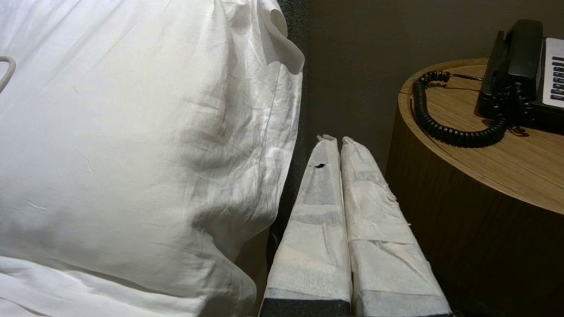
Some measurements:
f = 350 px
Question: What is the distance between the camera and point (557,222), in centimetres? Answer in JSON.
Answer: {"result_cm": 29.8}

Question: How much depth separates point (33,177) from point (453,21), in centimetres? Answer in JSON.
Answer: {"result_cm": 37.4}

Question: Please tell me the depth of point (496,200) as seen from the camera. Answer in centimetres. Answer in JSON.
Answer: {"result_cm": 32.1}

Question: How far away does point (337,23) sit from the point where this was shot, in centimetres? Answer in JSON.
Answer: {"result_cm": 68.1}

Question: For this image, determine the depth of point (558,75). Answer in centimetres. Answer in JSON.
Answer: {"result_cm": 42.0}

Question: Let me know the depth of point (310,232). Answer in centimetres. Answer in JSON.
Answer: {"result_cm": 8.6}

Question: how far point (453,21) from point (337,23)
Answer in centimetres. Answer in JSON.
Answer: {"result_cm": 21.9}

